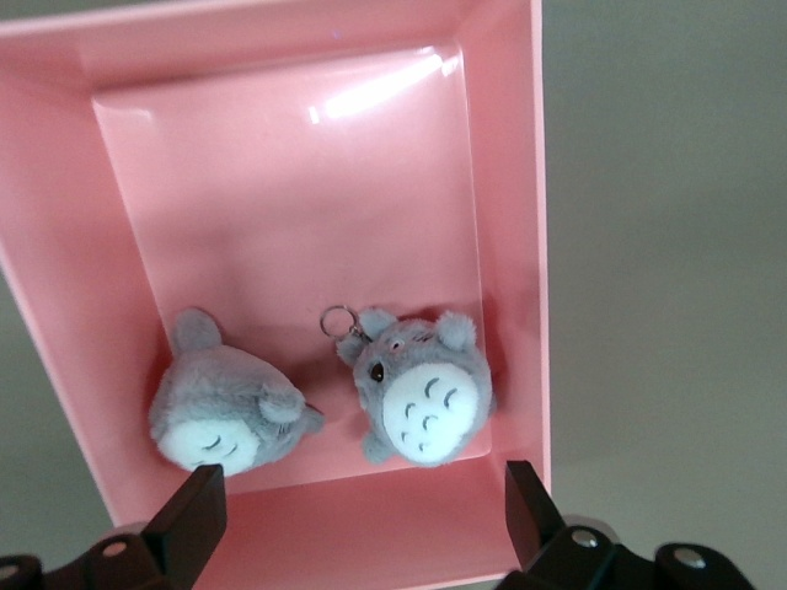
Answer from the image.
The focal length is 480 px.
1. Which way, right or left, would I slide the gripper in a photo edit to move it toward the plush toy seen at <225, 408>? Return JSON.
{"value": "left"}
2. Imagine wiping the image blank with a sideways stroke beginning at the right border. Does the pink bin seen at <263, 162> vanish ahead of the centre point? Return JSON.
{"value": "no"}
